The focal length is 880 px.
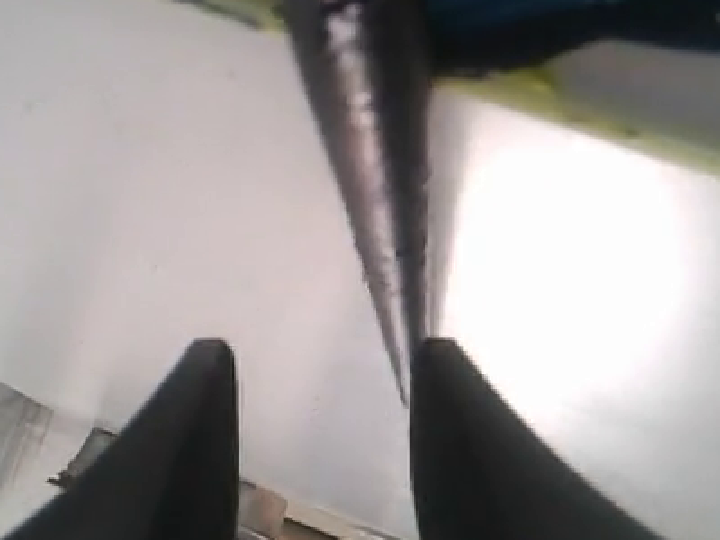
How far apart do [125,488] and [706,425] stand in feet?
0.606

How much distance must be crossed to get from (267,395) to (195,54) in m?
0.270

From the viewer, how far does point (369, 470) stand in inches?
19.44

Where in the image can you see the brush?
(366, 135)

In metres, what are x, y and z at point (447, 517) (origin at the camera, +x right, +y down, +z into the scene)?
(0.009, 0.026, 0.098)

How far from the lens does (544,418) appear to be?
10.91 inches

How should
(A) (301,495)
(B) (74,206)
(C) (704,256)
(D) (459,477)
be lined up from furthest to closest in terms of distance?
(A) (301,495) → (B) (74,206) → (C) (704,256) → (D) (459,477)

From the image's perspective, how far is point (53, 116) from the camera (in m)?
0.179

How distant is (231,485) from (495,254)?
3.19 inches

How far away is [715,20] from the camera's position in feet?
0.304

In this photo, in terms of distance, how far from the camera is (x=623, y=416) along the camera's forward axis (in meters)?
0.249

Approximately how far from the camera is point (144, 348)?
1.265ft

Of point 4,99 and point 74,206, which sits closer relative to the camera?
point 4,99

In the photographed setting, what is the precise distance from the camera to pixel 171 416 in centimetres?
9.5

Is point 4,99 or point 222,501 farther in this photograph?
point 4,99

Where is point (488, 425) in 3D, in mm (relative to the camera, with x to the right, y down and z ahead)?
(13, 16, 96)

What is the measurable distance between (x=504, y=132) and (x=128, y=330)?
10.20 inches

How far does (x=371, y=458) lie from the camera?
451 mm
